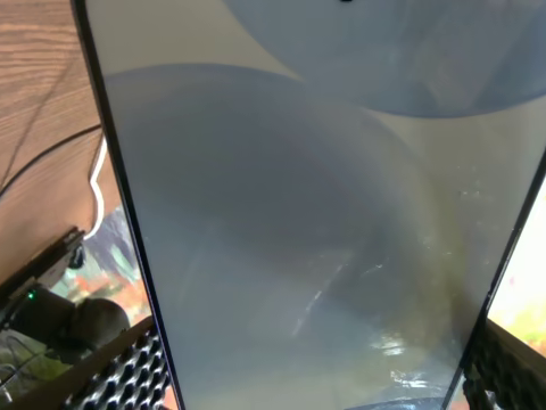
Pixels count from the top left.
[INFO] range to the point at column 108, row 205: 76.7 centimeters
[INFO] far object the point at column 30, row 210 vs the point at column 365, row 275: The point at column 30, row 210
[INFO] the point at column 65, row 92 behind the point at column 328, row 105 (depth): 35.4 centimeters
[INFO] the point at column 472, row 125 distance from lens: 6.1 centimeters
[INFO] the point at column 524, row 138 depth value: 6.0 centimeters
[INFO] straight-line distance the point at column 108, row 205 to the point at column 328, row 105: 78.0 centimeters
